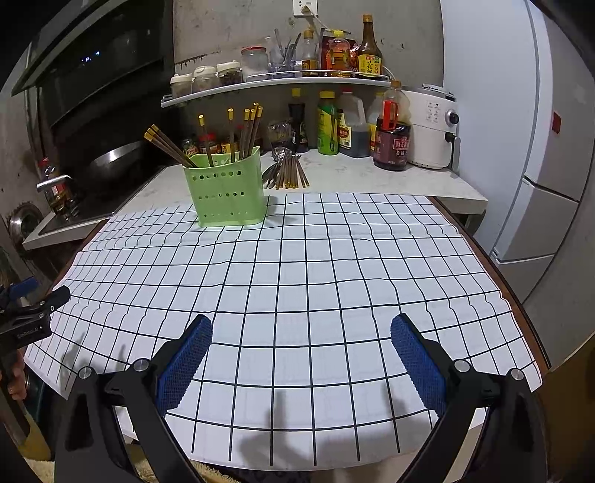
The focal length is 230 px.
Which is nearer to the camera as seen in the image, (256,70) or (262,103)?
(256,70)

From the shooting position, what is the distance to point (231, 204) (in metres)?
0.413

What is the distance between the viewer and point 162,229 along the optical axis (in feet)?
1.460

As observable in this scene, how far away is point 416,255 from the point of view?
35.4cm

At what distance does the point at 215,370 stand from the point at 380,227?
36.1 cm

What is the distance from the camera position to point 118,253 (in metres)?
0.385

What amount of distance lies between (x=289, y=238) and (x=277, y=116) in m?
0.621

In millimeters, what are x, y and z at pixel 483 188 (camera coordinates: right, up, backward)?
(614, 219, -561)

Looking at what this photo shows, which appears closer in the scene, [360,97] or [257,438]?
[257,438]

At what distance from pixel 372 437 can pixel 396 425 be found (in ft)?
0.087

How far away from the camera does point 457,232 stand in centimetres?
39.9

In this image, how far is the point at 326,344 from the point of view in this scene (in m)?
0.244

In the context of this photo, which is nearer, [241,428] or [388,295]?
[241,428]

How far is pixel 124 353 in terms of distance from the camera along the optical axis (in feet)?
0.725

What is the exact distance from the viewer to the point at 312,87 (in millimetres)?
670

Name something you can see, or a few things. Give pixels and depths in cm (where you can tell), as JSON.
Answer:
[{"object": "grid-covered table", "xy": [316, 268], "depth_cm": 34.2}, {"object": "bare grey concrete wall", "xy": [231, 45]}, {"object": "white refrigerator", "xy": [539, 149]}]

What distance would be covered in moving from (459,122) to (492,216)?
14.83 inches

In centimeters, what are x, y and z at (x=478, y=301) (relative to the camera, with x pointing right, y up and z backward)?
(26.9, -7.2, -26.5)
